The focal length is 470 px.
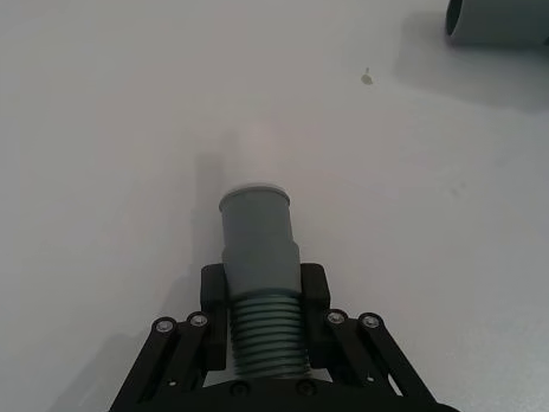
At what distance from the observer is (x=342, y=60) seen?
0.739ft

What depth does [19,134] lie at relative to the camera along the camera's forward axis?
0.661 ft

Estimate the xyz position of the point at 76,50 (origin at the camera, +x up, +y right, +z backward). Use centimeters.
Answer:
(7.7, -9.8, -22.7)

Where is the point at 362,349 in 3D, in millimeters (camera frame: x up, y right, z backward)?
(-42, 25, -135)

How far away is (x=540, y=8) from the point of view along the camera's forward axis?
0.727 ft

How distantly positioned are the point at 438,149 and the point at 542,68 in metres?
0.08

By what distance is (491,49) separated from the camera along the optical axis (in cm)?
24.3

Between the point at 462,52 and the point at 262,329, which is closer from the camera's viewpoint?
the point at 262,329

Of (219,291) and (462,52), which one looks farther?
(462,52)

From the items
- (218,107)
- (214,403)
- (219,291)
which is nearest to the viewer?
(214,403)

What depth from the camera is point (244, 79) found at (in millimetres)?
220

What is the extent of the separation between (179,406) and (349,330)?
0.06 meters

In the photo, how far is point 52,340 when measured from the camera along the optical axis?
16.2 cm

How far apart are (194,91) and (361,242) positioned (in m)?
0.10

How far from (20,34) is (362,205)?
0.19 m

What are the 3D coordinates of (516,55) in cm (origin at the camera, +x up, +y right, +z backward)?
(7.5, 12.1, -24.3)

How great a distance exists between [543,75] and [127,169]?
206 millimetres

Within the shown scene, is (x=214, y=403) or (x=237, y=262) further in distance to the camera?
(x=237, y=262)

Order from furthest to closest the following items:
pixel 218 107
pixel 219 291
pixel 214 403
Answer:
pixel 218 107
pixel 219 291
pixel 214 403

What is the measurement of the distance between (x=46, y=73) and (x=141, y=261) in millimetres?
110

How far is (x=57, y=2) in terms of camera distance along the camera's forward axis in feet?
0.80

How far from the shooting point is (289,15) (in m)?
0.24

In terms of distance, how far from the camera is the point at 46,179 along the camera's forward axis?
191 millimetres
